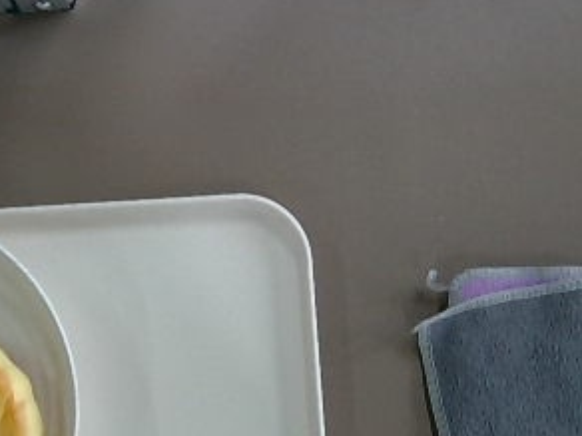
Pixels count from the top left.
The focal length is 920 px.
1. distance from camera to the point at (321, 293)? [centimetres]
about 45.7 cm
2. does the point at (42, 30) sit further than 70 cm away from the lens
no
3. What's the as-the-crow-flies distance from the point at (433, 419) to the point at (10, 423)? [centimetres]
about 20.0 cm
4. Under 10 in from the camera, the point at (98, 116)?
no
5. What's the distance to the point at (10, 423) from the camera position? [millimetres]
about 407 mm
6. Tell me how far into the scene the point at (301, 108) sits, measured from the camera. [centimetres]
about 47.5 cm
